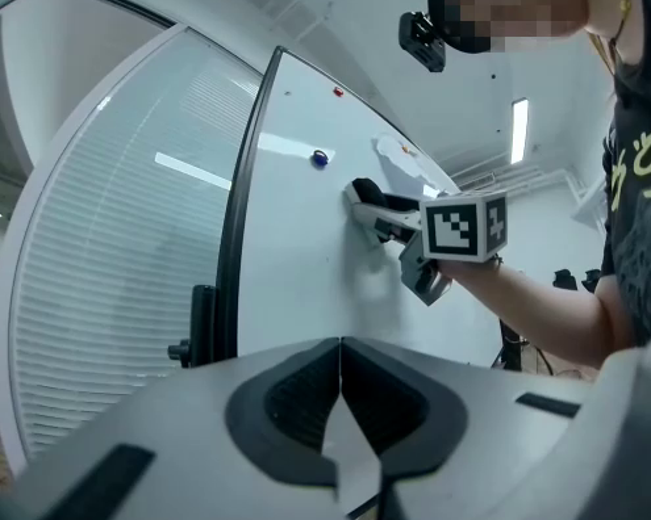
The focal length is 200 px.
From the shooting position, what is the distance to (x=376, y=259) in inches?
12.45

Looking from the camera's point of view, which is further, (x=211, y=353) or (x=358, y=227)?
(x=358, y=227)

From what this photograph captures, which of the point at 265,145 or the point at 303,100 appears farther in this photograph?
the point at 303,100

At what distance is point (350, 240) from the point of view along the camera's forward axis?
0.29 metres

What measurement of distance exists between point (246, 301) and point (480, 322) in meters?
0.77

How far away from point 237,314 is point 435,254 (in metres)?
0.21

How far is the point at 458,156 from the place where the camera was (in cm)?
275.1

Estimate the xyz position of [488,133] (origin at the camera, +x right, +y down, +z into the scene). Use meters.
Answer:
(2.561, -1.984, 2.187)

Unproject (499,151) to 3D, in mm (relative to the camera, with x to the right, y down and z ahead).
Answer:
(3041, -1880, 2459)

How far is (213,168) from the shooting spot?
0.73 metres

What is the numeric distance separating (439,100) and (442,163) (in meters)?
1.28

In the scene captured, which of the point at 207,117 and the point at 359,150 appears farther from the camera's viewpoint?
the point at 207,117

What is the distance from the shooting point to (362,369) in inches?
3.42

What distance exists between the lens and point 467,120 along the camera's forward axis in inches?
81.73

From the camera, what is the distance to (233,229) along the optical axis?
7.67 inches

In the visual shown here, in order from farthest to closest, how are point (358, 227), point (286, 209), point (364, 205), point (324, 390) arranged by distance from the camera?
1. point (358, 227)
2. point (364, 205)
3. point (286, 209)
4. point (324, 390)

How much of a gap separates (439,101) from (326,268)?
10.003 feet

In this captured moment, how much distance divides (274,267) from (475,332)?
2.174 ft

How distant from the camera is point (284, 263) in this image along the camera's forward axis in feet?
0.72

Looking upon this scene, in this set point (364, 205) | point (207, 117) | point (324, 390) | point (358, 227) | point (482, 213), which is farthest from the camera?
point (207, 117)

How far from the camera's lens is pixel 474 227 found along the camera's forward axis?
0.500 ft

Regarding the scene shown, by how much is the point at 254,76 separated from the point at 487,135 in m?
3.44

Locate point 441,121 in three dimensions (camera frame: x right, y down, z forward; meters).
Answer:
(1.645, -1.986, 2.187)
